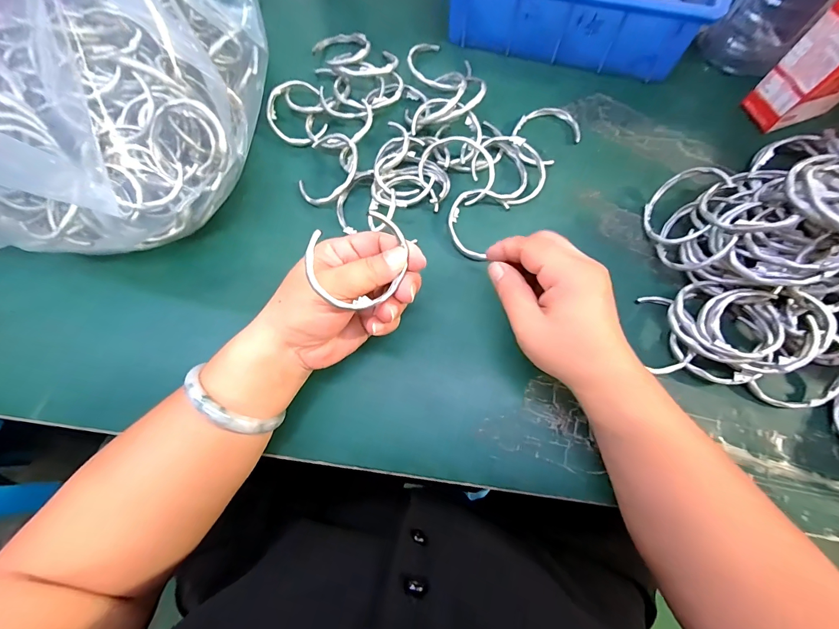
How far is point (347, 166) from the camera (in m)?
0.32
